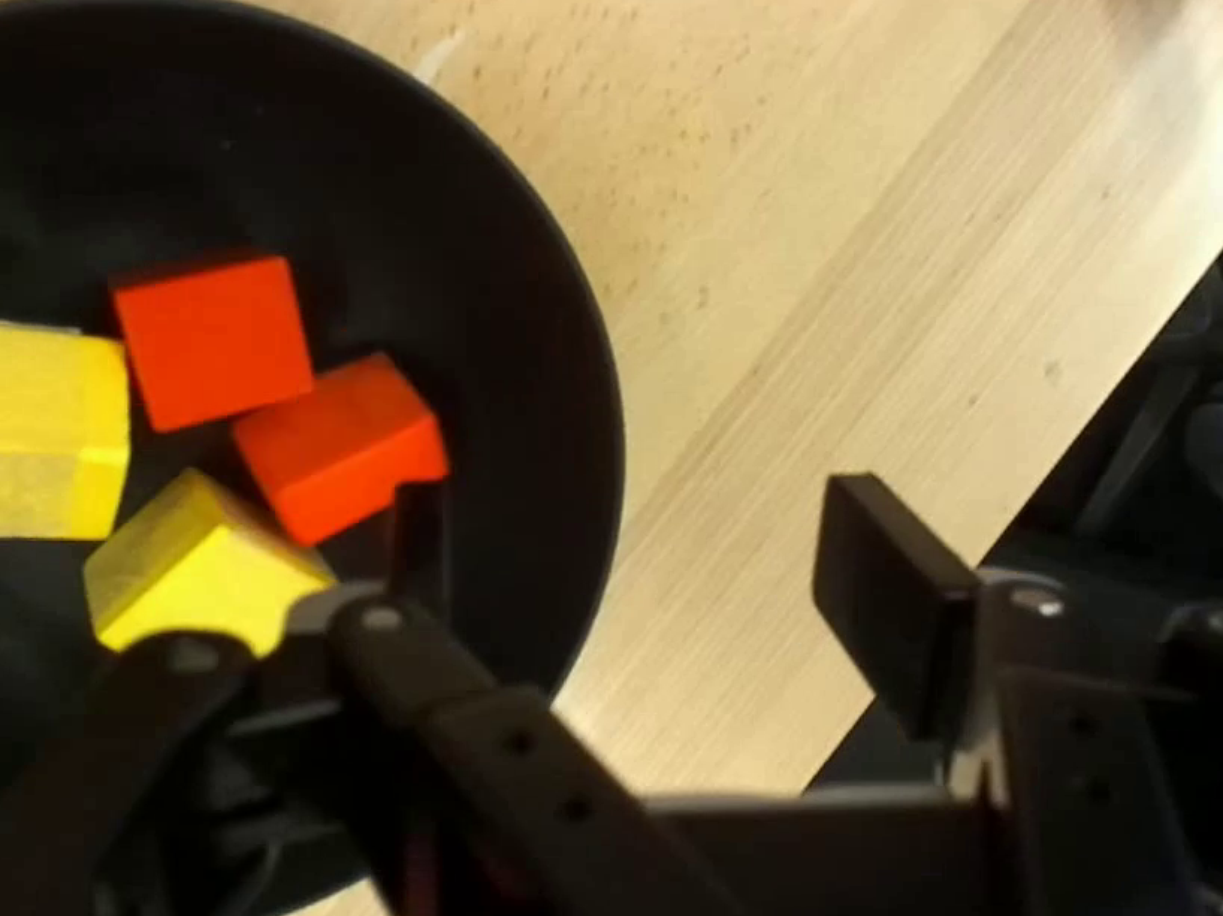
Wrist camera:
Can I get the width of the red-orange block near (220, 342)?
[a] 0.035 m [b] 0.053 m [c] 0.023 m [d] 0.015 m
a
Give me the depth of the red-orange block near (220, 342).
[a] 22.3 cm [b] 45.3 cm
a
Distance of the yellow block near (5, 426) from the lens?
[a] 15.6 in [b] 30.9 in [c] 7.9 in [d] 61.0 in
c
